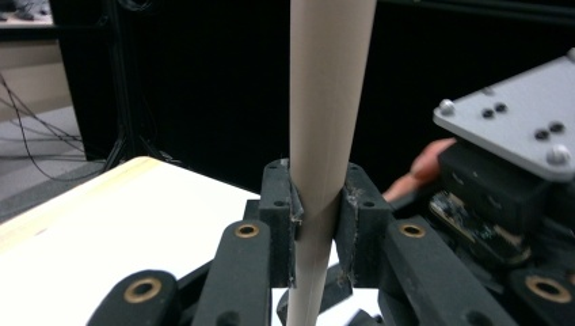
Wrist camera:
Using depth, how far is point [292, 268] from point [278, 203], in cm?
roughly 2.0cm
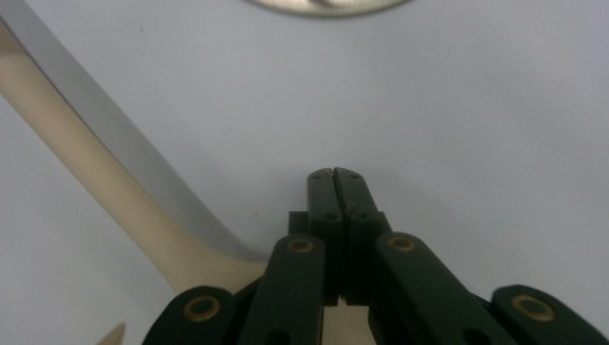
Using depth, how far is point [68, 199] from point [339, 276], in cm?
roughly 11.9cm
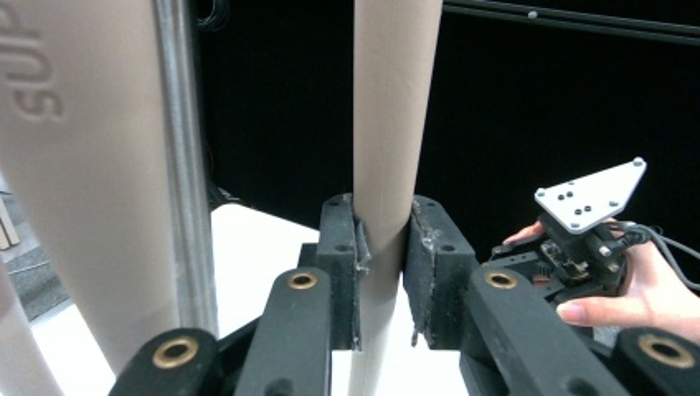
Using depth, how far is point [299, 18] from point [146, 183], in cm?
roughly 121.7cm
